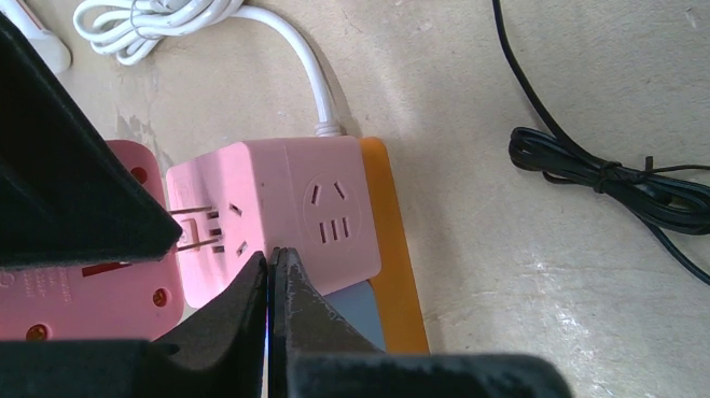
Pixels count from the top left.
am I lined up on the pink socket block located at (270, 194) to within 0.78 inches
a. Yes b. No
a
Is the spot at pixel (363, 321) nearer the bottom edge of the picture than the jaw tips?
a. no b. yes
b
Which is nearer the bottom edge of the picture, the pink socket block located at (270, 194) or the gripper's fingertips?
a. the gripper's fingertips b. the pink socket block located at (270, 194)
a
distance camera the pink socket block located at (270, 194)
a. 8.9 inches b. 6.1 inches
b
